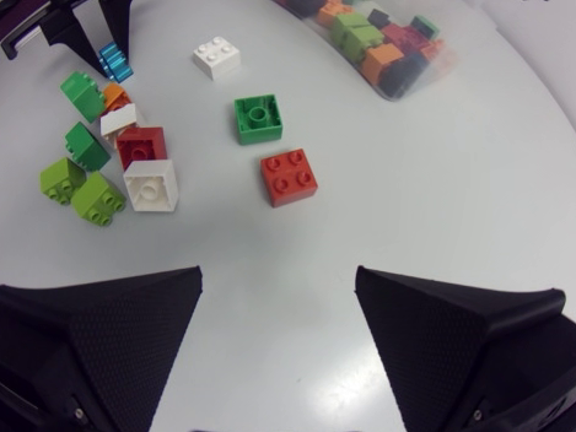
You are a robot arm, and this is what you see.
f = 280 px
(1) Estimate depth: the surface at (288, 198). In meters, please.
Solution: 0.190 meters
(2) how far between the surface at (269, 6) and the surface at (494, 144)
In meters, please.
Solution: 0.305 meters
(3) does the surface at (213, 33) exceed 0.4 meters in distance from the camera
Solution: nope
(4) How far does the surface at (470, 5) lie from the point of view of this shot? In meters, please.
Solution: 0.103 meters
